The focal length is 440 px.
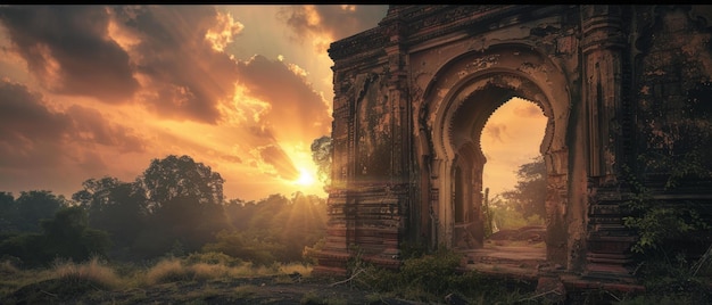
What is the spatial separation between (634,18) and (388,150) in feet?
16.1

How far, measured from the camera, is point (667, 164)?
6.28 metres

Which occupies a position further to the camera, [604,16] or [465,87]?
[465,87]

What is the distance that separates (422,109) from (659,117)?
4.08 metres

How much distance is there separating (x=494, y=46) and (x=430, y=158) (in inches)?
98.2

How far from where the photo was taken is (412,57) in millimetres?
9469

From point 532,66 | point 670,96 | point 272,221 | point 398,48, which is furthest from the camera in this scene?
point 272,221

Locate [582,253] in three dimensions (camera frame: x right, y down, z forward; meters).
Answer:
(3.48, 1.54, 6.75)

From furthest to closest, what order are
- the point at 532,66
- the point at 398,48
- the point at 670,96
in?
the point at 398,48 → the point at 532,66 → the point at 670,96

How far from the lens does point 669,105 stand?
6.36 meters

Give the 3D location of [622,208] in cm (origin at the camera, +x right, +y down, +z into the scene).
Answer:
(384, 81, 635)

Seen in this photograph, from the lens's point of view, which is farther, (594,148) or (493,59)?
(493,59)

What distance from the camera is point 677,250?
6109 mm

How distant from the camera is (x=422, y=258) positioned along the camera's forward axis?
802cm

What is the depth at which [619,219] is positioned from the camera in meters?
6.34

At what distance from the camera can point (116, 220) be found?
40469 mm

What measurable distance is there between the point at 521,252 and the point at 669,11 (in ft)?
16.3

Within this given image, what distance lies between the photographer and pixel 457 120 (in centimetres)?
905

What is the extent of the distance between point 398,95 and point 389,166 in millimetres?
1530

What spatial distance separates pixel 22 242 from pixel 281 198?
19240 mm

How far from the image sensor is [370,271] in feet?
28.1

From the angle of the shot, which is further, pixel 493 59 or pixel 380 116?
pixel 380 116

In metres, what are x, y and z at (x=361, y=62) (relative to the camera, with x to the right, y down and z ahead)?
(0.12, -2.11, 10.29)
